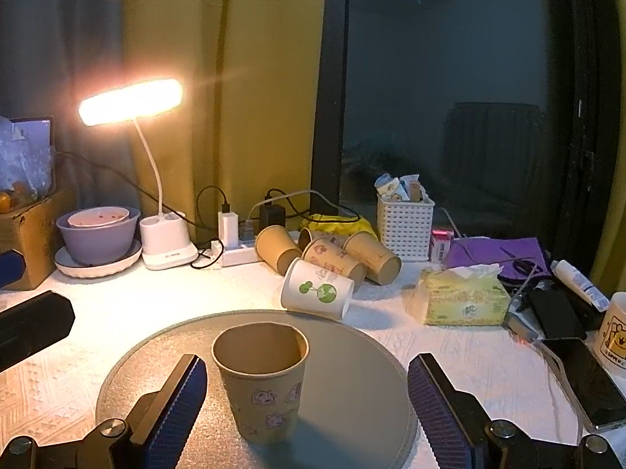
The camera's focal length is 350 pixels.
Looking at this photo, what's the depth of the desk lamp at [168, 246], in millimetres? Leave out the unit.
614

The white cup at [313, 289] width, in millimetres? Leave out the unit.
59

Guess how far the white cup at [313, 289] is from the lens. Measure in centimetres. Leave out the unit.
44.0

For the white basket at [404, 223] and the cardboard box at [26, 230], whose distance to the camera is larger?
white basket

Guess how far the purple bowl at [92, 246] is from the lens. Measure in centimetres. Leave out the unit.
50.8

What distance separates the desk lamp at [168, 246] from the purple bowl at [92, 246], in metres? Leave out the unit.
0.148

